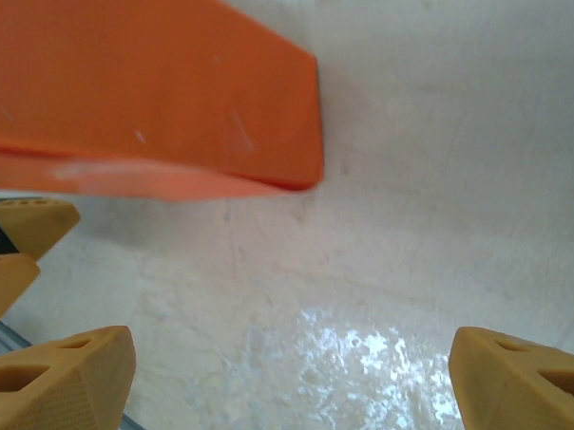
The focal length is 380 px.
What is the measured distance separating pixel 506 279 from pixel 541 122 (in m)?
0.058

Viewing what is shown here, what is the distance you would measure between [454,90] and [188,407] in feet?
0.857

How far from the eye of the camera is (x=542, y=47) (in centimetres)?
13.1

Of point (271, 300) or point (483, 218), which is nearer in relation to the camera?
point (483, 218)

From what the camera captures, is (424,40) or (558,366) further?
(424,40)

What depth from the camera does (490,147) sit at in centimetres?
14.2

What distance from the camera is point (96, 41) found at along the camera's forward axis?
10.8 cm

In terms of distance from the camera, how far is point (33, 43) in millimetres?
97

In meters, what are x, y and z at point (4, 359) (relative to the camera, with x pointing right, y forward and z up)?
(-0.057, 0.075, -0.029)

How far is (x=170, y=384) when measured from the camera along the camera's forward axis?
0.922 ft

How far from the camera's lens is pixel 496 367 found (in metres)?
0.075

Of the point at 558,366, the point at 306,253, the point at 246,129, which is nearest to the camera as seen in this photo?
the point at 558,366

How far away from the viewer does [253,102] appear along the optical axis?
0.155 m

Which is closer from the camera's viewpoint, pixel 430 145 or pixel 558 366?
pixel 558 366

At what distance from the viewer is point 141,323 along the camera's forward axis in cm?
30.7

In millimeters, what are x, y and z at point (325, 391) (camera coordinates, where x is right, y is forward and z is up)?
(20, 192, -91)

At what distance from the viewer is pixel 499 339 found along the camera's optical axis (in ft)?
0.275

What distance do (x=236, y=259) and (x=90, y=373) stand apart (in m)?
0.156

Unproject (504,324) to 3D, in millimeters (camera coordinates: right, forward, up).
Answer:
(82, 140, -41)

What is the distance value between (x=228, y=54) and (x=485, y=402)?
0.139m

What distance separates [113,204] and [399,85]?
0.271m

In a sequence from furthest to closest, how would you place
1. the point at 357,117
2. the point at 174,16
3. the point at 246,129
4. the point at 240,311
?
the point at 240,311, the point at 357,117, the point at 246,129, the point at 174,16

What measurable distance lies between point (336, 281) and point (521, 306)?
0.080 m
